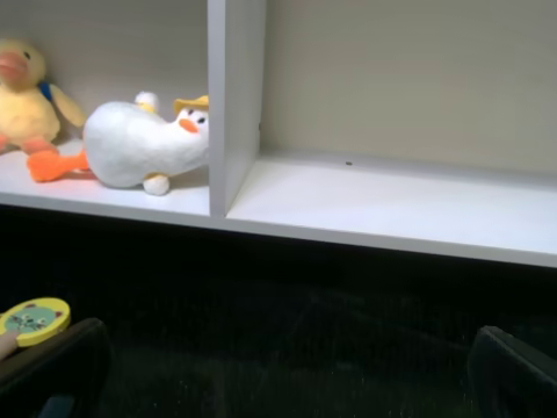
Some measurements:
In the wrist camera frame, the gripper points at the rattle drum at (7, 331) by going down.
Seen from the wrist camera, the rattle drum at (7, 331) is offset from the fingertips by 213 millimetres left.
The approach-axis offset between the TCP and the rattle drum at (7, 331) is 128 millimetres.
